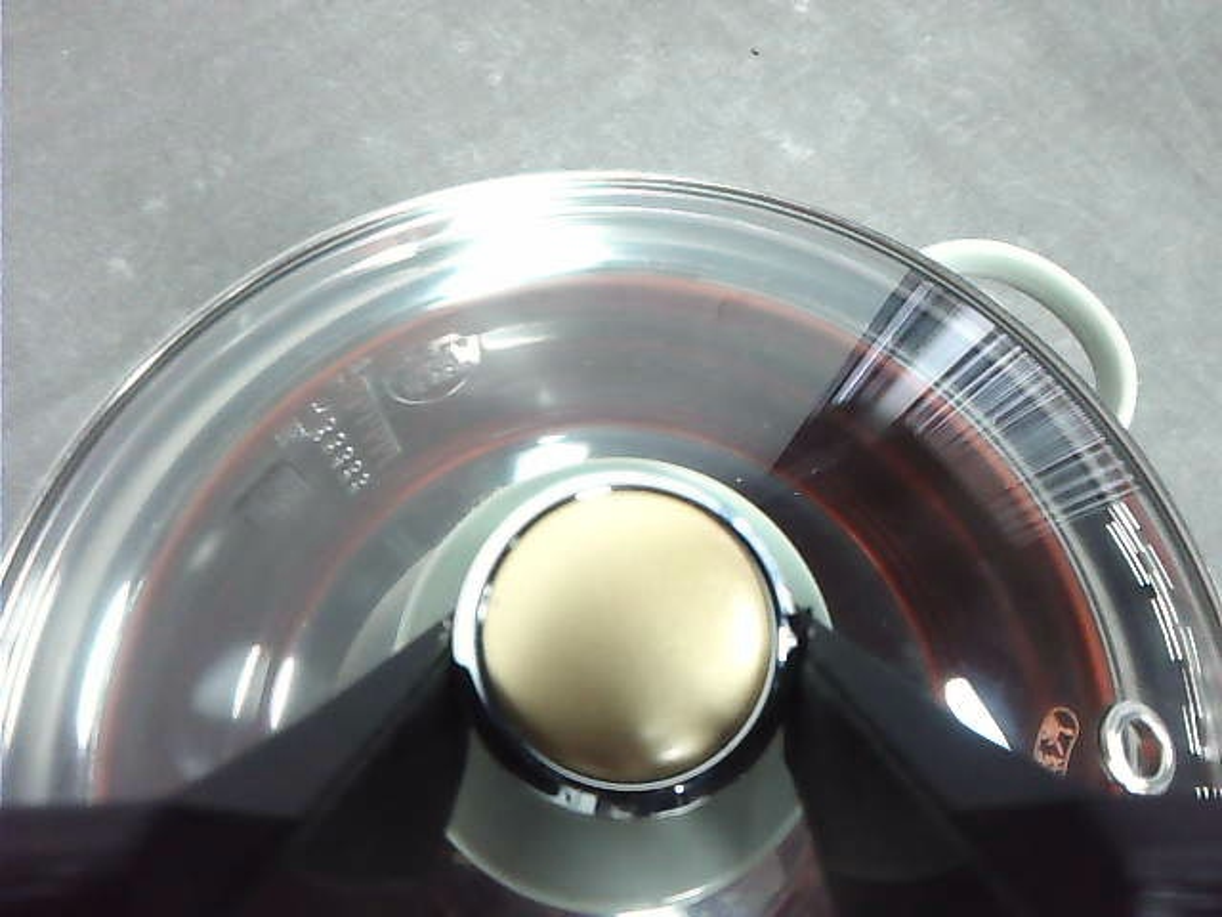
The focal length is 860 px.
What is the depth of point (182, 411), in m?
0.192
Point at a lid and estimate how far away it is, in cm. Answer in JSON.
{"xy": [287, 497], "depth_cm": 20.7}
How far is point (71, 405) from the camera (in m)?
0.340
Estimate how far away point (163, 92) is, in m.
0.403
